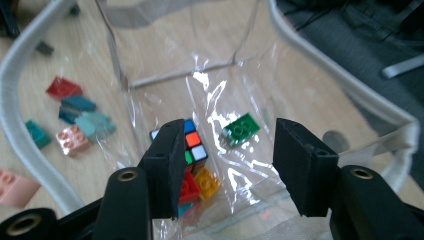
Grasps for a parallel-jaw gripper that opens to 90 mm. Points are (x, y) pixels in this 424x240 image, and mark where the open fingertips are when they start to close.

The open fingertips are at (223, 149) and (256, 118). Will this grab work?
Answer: Yes

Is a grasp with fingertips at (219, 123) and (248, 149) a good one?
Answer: Yes

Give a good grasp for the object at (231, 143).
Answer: [[228, 119], [250, 146]]

